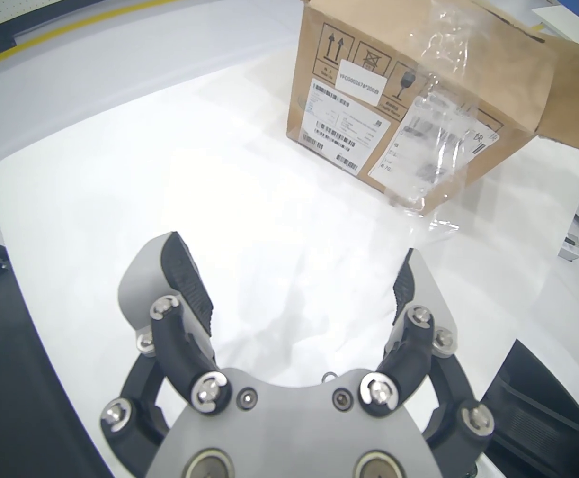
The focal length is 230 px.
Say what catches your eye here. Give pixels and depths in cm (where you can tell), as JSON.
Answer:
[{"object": "white tabletop", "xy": [128, 178], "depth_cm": 28.3}, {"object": "crumpled clear plastic film", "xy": [441, 113]}]

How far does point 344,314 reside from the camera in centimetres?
25.7

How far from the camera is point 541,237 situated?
1.109 feet

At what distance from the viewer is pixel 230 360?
0.739 ft

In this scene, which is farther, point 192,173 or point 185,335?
point 192,173

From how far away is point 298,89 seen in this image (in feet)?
0.87

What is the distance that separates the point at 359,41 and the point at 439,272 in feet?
0.91

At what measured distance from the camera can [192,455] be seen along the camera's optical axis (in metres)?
0.05

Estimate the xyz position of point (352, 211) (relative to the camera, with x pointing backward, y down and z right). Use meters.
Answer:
(-0.308, -0.038, 0.086)

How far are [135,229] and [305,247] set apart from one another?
20.1 centimetres

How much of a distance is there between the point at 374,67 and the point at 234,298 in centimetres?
27.0

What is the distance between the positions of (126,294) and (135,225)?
0.22m

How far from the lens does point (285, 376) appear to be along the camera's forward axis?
0.741 ft

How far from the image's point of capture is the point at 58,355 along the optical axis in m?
0.21

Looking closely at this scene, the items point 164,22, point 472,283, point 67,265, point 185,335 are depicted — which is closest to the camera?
point 185,335

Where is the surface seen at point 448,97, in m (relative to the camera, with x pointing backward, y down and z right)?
(-0.188, -0.125, 0.140)

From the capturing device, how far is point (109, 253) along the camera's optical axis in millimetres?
248

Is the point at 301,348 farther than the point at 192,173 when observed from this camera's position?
No
